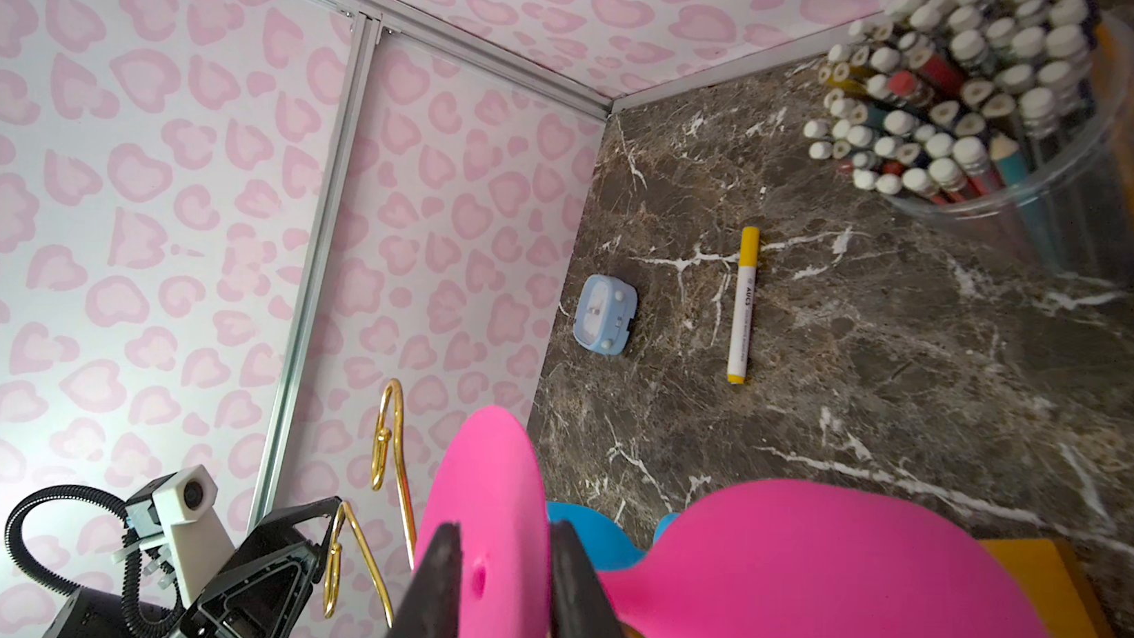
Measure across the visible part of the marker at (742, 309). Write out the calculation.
Actual span ≈ 14.0 cm
Opposite edges: (735, 384), (751, 227)
Apparent span = √((751 − 735)² + (384 − 227)²) = 158 px
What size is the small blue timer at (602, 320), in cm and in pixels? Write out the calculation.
Actual span ≈ 8.8 cm
Opposite edges: (594, 351), (614, 278)
Apparent span = √((614 − 594)² + (351 − 278)²) = 76 px
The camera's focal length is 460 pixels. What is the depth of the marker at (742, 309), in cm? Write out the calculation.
Distance from the camera = focal length × actual span / apparent span = 460 × 14.0 / 158 = 40.8 cm
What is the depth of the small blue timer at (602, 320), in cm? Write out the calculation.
Distance from the camera = focal length × actual span / apparent span = 460 × 8.8 / 76 = 53.3 cm
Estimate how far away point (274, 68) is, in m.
0.650
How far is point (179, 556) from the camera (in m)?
0.333
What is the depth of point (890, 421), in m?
0.319
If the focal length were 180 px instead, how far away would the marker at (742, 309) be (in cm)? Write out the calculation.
Distance from the camera = focal length × actual span / apparent span = 180 × 14.0 / 158 = 15.9 cm
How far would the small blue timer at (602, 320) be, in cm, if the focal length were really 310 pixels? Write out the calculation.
Distance from the camera = focal length × actual span / apparent span = 310 × 8.8 / 76 = 35.9 cm
